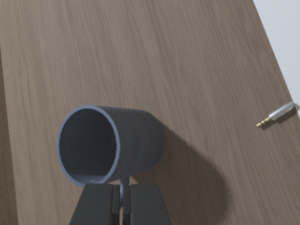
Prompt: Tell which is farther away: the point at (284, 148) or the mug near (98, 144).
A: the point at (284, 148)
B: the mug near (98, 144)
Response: B

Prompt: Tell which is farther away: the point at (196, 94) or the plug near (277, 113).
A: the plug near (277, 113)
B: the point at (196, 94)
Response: B

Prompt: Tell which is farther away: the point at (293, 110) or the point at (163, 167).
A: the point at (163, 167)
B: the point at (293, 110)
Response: A

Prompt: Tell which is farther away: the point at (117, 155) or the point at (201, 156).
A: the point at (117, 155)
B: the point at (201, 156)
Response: B

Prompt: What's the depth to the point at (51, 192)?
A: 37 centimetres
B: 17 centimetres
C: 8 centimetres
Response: A

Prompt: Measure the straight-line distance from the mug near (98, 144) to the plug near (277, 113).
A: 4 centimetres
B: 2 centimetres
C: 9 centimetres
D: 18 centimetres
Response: D

